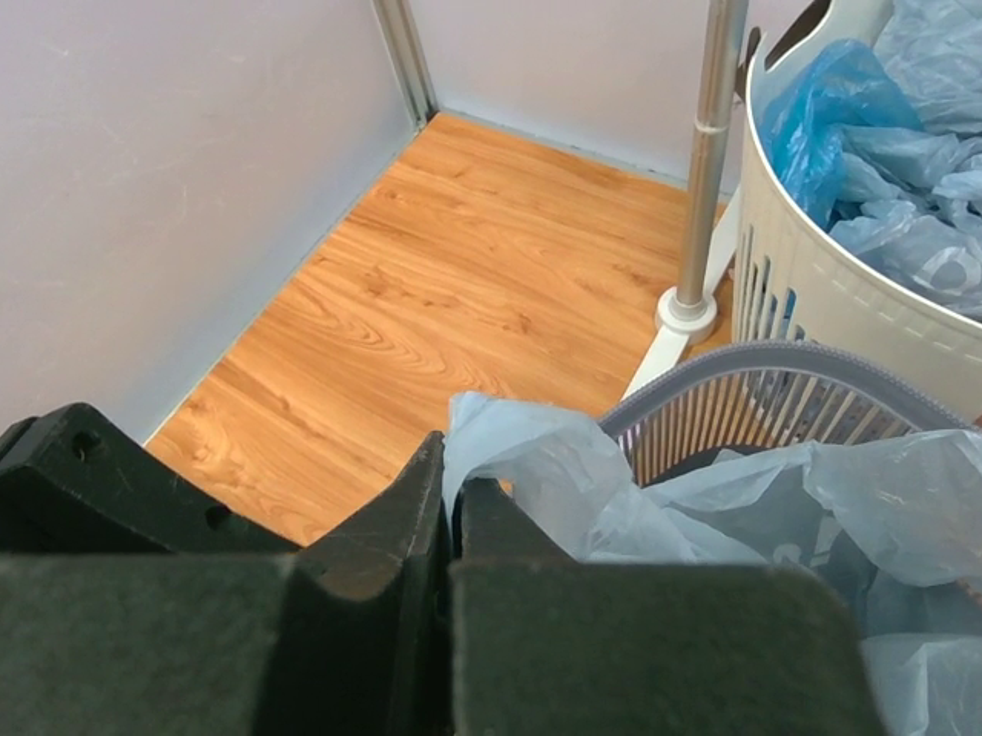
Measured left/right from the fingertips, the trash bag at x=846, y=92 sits 240 millimeters to the right.
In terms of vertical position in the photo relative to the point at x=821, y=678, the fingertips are further up.
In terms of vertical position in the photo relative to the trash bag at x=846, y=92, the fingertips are further down.
